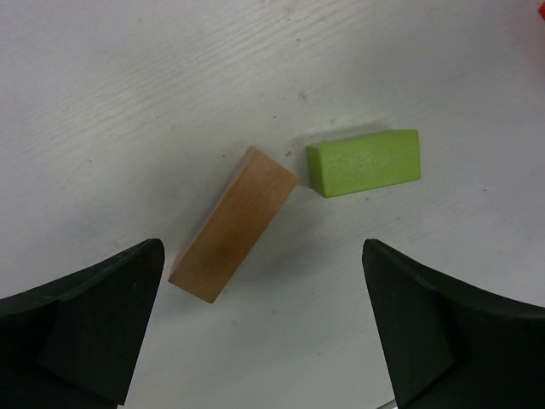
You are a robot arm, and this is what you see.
Should the robot shift its gripper right or left to close the space between the gripper and the green block seen at [364, 162]?
=> right
How should the gripper move sideways to line up with the plain tan block seen at [233, 224]: to the left or to the right?
=> left
To get to the green block seen at [364, 162], does the plain tan block seen at [233, 224] need to travel up or down in the frame?
=> up
Will the fingertips stop short of the green block seen at [364, 162] if the gripper is pushed forward 2 centimeters?
=> yes
